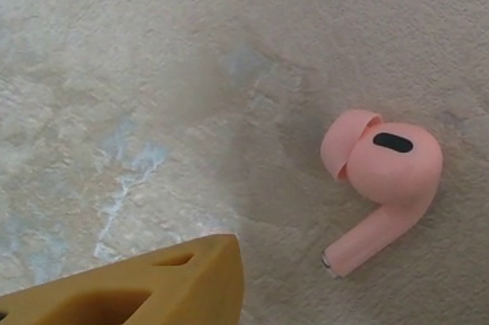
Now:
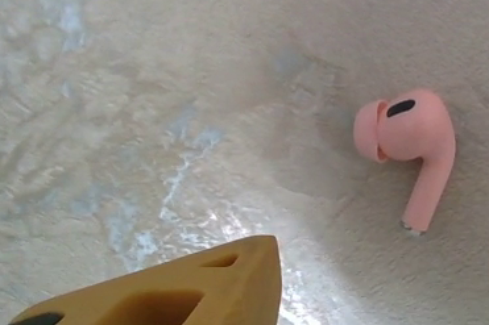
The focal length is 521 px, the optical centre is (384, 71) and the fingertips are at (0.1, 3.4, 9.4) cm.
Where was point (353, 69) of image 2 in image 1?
[324, 69]
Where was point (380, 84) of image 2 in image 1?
[357, 88]
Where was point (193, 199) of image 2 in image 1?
[134, 232]
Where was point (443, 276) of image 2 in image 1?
[440, 321]
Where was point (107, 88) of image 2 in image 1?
[26, 100]
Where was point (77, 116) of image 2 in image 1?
out of view
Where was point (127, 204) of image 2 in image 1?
[54, 240]
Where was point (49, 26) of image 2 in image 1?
out of view
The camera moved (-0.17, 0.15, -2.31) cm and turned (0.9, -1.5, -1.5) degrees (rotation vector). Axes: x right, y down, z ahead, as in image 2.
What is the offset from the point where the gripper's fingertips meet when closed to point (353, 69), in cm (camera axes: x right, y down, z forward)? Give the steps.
Same point in image 1: (324, 69)
Lens distortion: small
Without the rotation = (324, 69) rotated by (-0.9, 1.5, 1.5) degrees = (338, 76)
Parallax in x = 338 − 353 = -15 px
Pixels from centre = 338 − 384 = -46 px
Depth = (focal length × move right − pixels from centre × move ahead) ÷ parallax = (521 × (-0.17) − (-46) × (-2.31)) ÷ (-15) = (-88.57 − 106.26) ÷ (-15) = -194.83 ÷ (-15) = 13.0 cm
Right of the camera = (x − centre x) × depth ÷ focal length = (353 − 384) × 13.0 ÷ 521 = -0.8 cm
Down from the camera = (y − centre y) × depth ÷ focal length = (69 − 71) × 13.0 ÷ 521 = 0.0 cm
Offset = (right, down, depth) − fingertips = (-0.8, 0.0, 13.0) − (0.1, 3.4, 9.4) = (-0.9, -3.4, 3.6) cm
Would the fingertips close on that exact spot? no
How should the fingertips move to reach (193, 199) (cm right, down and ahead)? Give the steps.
Same point in image 1: (134, 232)
Lens distortion: small
Without the rotation = (134, 232) rotated by (-0.9, 1.5, 1.5) degrees = (145, 233)
Parallax in x = 145 − 193 = -48 px
Pixels from centre = 145 − 384 = -239 px
Depth = (focal length × move right − pixels from centre × move ahead) ÷ parallax = (521 × (-0.17) − (-239) × (-2.31)) ÷ (-48) = (-88.57 − 552.09) ÷ (-48) = -640.66 ÷ (-48) = 13.3 cm
Right of the camera = (x − centre x) × depth ÷ focal length = (193 − 384) × 13.3 ÷ 521 = -4.9 cm
Down from the camera = (y − centre y) × depth ÷ focal length = (199 − 71) × 13.3 ÷ 521 = 3.3 cm
Offset = (right, down, depth) − fingertips = (-4.9, 3.3, 13.3) − (0.1, 3.4, 9.4) = (-5.0, -0.1, 3.9) cm
Would the fingertips close on that exact spot? no
